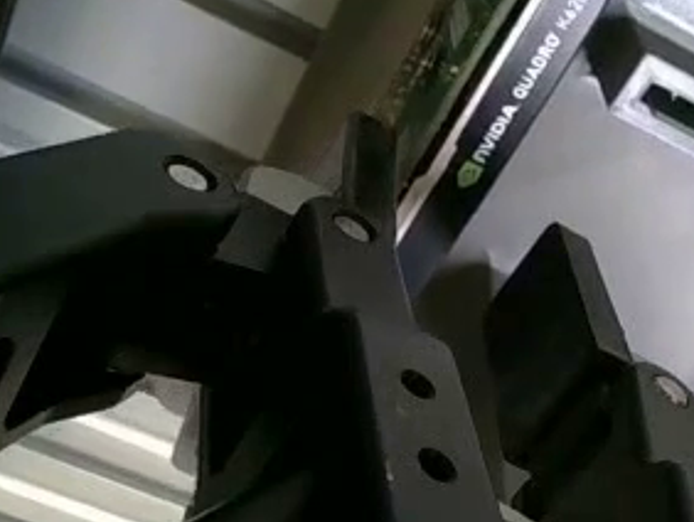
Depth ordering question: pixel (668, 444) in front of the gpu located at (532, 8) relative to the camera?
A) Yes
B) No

A

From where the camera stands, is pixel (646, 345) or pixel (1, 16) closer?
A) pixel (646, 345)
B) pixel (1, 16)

B

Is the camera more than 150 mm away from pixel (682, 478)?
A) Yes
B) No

B

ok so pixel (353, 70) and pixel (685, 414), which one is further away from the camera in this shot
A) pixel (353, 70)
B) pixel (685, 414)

A

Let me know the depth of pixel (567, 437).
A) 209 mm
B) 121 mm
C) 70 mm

B

